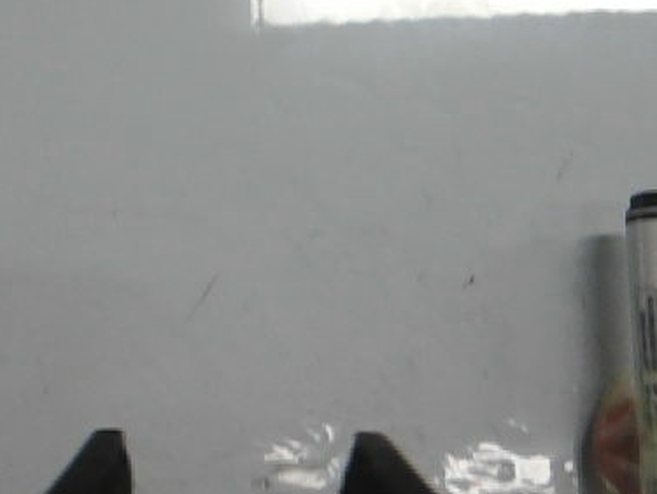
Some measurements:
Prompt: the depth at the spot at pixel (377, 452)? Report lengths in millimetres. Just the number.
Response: 115

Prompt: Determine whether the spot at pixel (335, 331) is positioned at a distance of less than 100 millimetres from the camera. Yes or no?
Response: no

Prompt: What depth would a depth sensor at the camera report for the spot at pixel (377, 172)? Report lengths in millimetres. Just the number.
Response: 281

